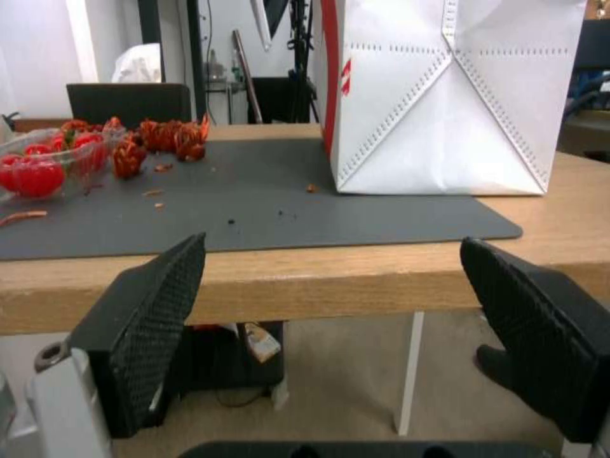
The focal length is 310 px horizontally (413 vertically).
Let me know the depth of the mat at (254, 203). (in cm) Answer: 27.2 cm.
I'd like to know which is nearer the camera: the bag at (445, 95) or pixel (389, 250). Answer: Pixel (389, 250).
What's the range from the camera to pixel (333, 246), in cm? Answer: 20.0 cm.
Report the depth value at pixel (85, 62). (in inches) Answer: 28.1 in.
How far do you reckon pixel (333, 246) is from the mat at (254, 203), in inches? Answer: 3.9 in.
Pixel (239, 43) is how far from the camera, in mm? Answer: 2512 mm.
